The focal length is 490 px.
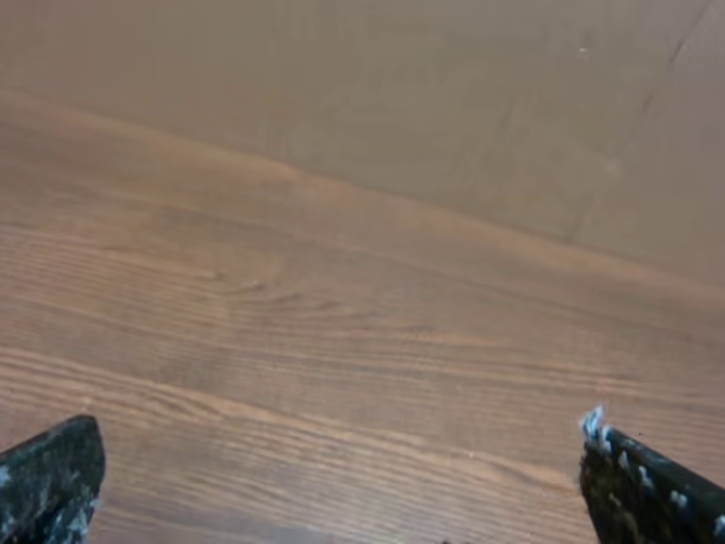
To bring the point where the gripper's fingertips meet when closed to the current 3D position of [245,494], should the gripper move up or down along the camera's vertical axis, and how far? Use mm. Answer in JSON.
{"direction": "down", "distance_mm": 81}

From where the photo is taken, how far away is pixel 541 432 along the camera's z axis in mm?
348

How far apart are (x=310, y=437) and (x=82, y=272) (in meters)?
0.206

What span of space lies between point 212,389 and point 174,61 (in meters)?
0.416

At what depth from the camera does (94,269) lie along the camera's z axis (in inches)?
13.99

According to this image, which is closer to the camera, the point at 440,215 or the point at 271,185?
the point at 271,185

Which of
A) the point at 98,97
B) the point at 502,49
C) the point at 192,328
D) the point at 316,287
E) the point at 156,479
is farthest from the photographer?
the point at 98,97

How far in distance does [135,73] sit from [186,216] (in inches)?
9.18

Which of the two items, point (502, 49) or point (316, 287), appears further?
point (502, 49)

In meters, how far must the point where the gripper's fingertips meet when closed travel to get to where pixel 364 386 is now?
0.247

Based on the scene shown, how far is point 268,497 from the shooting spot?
25.3cm

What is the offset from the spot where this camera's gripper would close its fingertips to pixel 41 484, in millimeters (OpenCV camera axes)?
(-47, -1, -20)

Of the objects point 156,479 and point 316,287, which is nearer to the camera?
point 156,479

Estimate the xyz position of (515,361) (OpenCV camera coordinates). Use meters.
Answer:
(0.126, 0.074, 0.408)

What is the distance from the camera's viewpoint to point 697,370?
1.557 feet

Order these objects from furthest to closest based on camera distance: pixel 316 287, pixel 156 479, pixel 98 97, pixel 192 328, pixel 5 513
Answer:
1. pixel 98 97
2. pixel 316 287
3. pixel 192 328
4. pixel 156 479
5. pixel 5 513

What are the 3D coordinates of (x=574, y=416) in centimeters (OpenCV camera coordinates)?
(15.9, 10.9, 37.2)

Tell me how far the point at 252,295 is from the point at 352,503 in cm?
17.9

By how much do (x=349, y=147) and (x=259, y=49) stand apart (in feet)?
0.488

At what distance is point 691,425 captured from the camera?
40.2cm

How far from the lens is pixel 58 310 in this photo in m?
0.315

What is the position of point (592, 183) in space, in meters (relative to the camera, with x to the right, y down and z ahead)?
(0.284, -0.109, 0.612)

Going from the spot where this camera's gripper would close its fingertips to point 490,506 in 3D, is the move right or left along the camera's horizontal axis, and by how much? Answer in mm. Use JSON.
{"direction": "right", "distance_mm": 78}

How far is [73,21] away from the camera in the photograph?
53.0 cm

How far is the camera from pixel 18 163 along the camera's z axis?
17.34 inches

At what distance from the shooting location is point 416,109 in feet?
1.870

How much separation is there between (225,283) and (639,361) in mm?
380
